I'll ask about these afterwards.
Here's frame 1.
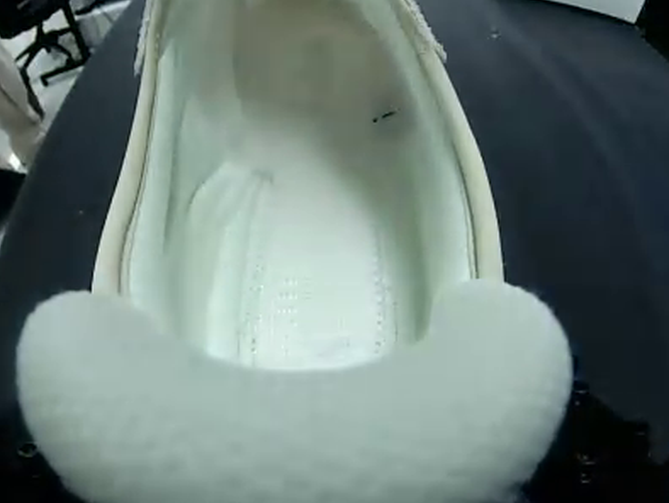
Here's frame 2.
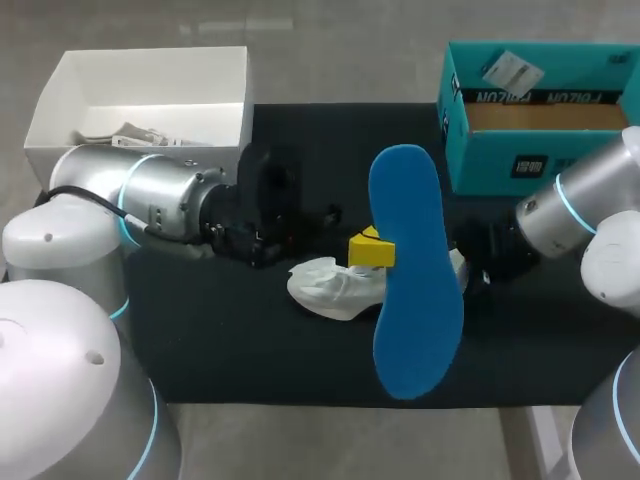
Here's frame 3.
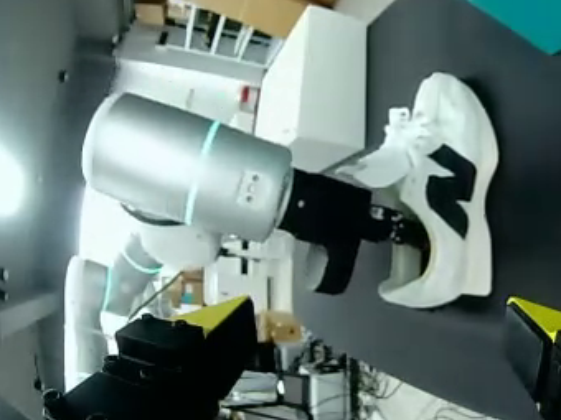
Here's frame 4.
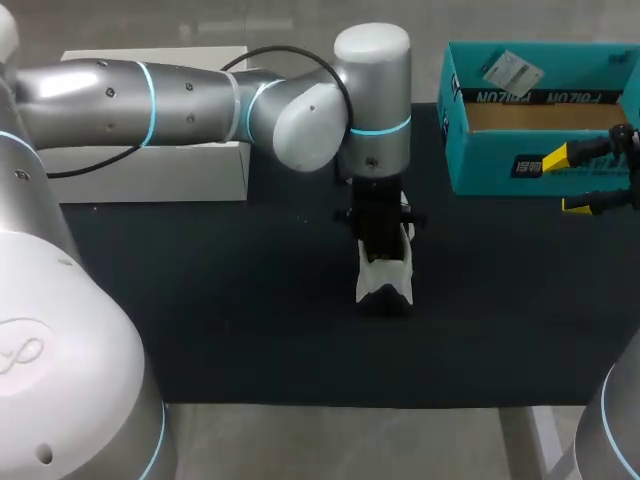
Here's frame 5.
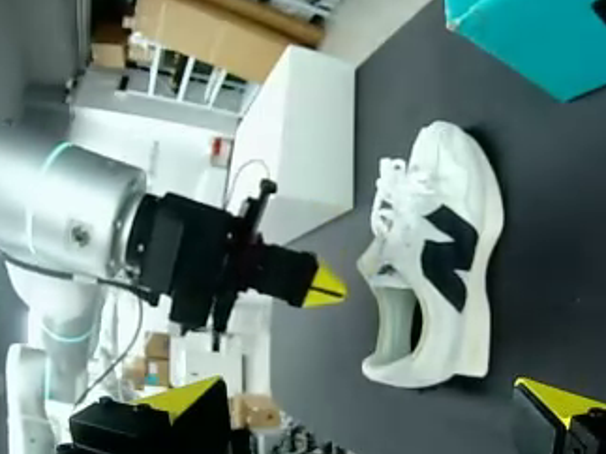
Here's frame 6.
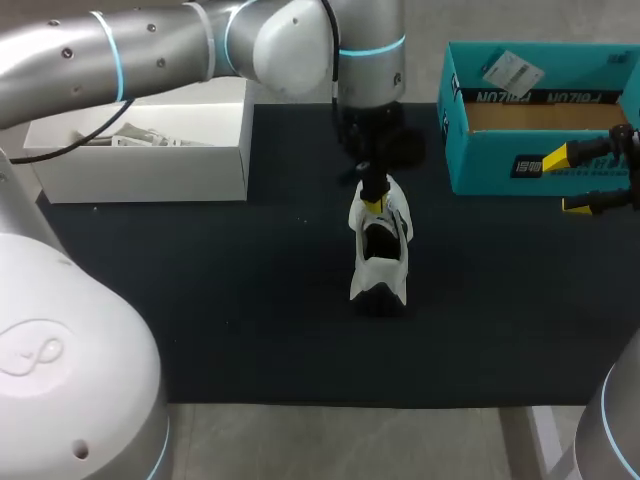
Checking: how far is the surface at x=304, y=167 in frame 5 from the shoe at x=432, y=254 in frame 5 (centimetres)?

~33.4cm

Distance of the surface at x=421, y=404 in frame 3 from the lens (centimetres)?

~143.4cm

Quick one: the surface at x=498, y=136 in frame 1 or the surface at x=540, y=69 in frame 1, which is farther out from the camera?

the surface at x=540, y=69 in frame 1

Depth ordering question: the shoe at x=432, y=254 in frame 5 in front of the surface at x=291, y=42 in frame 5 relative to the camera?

yes

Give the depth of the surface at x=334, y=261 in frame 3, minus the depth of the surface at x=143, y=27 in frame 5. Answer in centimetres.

-293.4cm

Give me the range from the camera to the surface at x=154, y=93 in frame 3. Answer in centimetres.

~475.7cm

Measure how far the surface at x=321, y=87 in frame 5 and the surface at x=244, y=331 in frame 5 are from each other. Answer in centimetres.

~348.7cm

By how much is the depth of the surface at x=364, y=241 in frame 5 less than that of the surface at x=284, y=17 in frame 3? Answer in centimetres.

269.2cm

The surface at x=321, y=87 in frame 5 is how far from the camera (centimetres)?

~69.8cm

